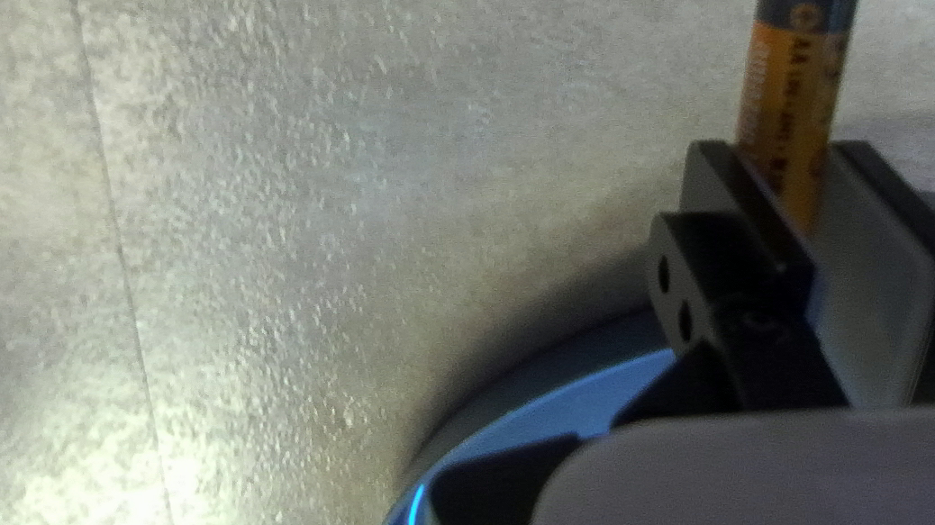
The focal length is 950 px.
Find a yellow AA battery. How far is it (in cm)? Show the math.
Location: (805, 7)
Edge pixels: (744, 85), (835, 102)
Span in pixels = √((835 - 744)² + (102 - 85)²) = 93 px
True span ≈ 1.3 cm
Depth = focal length · true span / span in pixels = 950 · 1.3 / 93 = 13.3 cm
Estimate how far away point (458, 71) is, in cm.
21.0
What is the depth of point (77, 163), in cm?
22.2
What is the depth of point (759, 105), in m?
0.15
